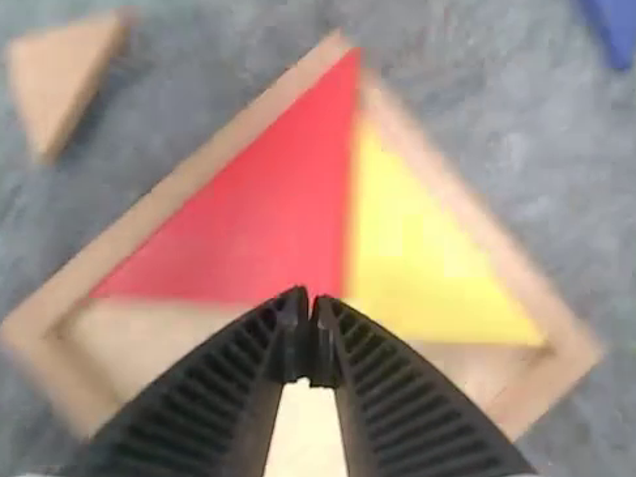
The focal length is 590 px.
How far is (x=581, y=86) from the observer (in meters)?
0.176

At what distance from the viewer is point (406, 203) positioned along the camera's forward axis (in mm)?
166

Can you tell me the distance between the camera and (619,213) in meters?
0.177

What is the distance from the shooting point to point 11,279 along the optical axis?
17.4 centimetres

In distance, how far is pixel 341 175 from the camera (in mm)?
166

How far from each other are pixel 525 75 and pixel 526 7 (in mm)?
21

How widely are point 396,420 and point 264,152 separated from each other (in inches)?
3.71

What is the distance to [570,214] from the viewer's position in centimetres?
17.6

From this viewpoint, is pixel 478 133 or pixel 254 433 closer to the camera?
pixel 254 433

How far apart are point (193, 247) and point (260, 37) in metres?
0.065

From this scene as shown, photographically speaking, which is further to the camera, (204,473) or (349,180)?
(349,180)

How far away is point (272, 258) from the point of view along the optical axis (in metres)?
0.166

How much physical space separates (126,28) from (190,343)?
3.59 inches

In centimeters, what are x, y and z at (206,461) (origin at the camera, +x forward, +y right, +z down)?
(8.5, -1.5, 3.1)

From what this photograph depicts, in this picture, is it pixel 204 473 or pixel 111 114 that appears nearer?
pixel 204 473

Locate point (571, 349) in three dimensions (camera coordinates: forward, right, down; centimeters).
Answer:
(16.8, 7.3, 3.2)

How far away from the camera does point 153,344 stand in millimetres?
173

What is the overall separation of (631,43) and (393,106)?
74 millimetres

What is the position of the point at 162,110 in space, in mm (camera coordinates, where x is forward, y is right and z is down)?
(174, -45, -37)

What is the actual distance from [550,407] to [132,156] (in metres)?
0.145

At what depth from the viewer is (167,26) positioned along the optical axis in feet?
0.568
